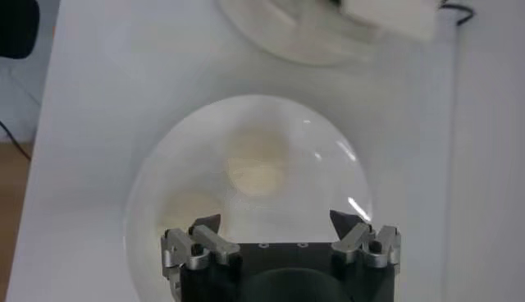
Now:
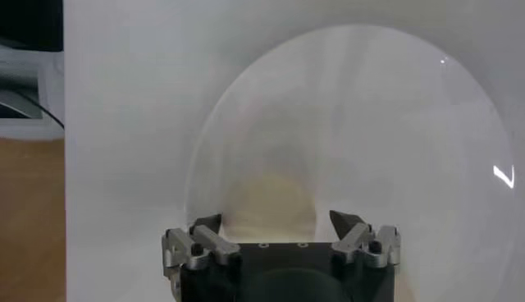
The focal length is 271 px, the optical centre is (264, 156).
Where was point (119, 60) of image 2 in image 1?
[90, 95]
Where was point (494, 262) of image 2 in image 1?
hidden
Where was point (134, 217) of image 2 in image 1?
[83, 218]
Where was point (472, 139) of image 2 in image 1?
[345, 181]
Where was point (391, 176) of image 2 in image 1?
[289, 203]
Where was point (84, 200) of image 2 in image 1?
[41, 200]
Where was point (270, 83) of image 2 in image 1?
[204, 127]
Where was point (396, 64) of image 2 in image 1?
[296, 124]
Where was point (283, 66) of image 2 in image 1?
[215, 117]
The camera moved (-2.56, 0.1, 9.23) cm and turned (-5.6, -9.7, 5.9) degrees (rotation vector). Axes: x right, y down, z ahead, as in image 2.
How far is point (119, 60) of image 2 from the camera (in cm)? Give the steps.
Same point in image 1: (90, 95)
Lens distortion: small
Without the rotation = (90, 95) rotated by (5.6, 9.7, -5.9) degrees = (140, 88)
Disparity in y = 88 − 60 = 28 px
Pixels from centre = 88 − 156 = -68 px
Depth = (focal length × move down − pixels from centre × move ahead) / disparity = (271 × 0.1 − (-68) × 9.23) / 28 = (27.1 − (-627.64)) / 28 = 654.74 / 28 = 23.4 cm
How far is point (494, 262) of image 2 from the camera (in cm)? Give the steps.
Same point in image 1: hidden, so can't triangulate
Depth ≈ 26.7 cm
